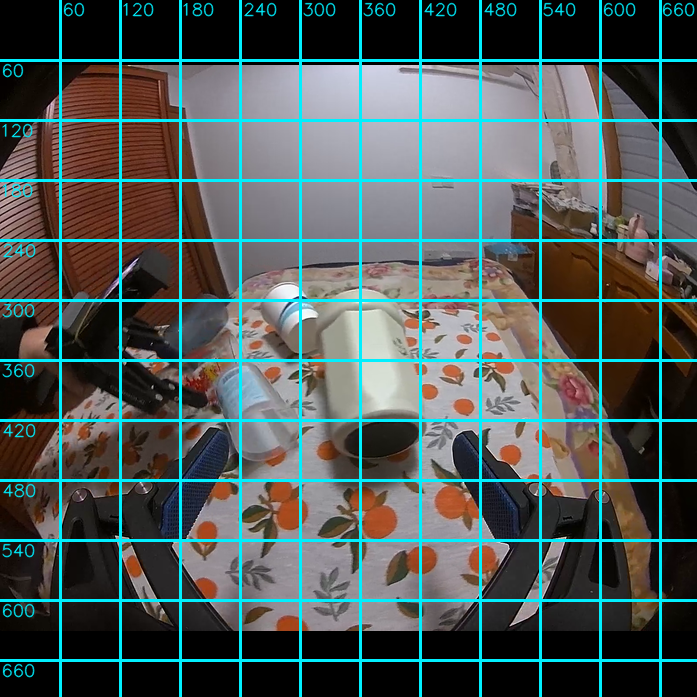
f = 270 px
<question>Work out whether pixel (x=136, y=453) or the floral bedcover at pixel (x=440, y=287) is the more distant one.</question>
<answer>the floral bedcover at pixel (x=440, y=287)</answer>
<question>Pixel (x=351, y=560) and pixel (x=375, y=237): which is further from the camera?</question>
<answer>pixel (x=375, y=237)</answer>
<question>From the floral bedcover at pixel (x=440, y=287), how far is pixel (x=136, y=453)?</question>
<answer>1.15 m</answer>
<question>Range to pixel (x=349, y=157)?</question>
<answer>1.59 m</answer>
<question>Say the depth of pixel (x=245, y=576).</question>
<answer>0.13 m</answer>
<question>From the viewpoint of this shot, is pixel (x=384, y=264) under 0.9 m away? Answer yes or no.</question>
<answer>no</answer>
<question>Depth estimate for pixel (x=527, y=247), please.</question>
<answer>1.47 m</answer>
